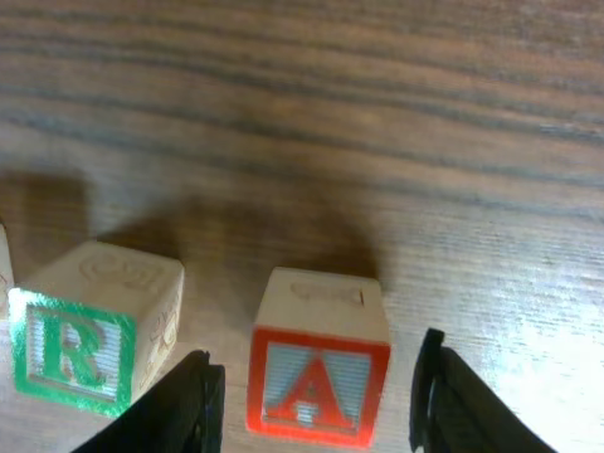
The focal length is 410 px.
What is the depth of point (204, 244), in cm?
11.6
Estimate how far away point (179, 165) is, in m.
0.110
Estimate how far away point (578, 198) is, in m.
0.102
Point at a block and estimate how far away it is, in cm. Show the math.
Position in the image: (321, 340)
Edge pixels: (252, 349), (387, 366)
Apparent span = sqrt((387 - 252)^2 + (366 - 349)^2) = 136 px
Real span: about 2.9 cm
Distance from the camera = focal length * real span / apparent span = 410 * 2.9 / 136 = 8.7 cm
